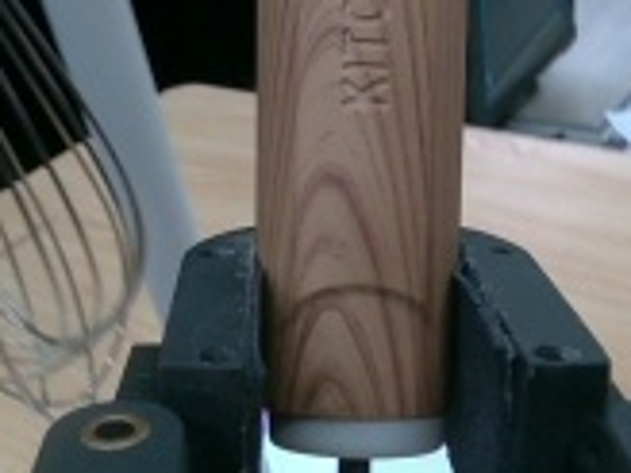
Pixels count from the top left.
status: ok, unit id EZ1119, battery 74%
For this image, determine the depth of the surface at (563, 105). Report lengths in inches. 77.1 inches.
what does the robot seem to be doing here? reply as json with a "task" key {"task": "gripping or handling a kitchen utensil"}
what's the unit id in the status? the unit id is EZ1119.
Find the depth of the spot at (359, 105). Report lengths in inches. 3.6 inches.
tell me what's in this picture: a black gripper is around a wood-grain handle with a pale end, with a wire whisk-like thing at the left and a light wooden surface behind.
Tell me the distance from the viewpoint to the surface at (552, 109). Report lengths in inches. 76.5 inches.
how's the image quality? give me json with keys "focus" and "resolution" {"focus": "a bit soft", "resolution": "low"}
